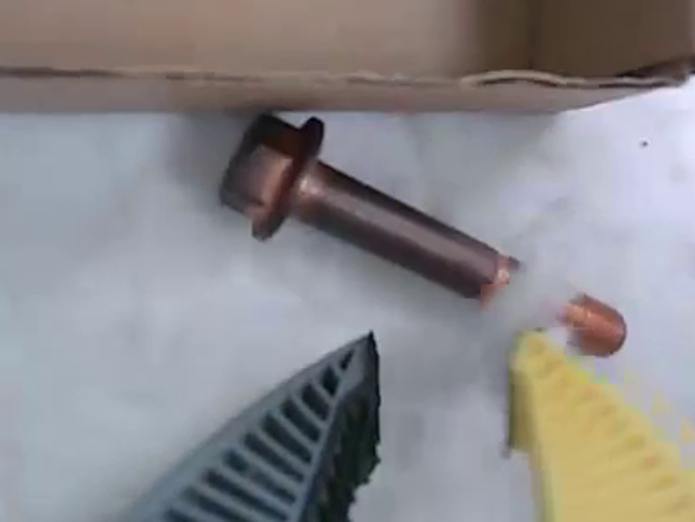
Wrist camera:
- Checking: how far is point column 583, row 462 from my camera right now, in m?
= 0.100
- Checking: how far is the copper bolt seen at column 372, row 222 from my camera right now, in m?
= 0.144
- Of point column 602, row 50 and point column 502, row 311, which has the smaller depth?
= point column 602, row 50
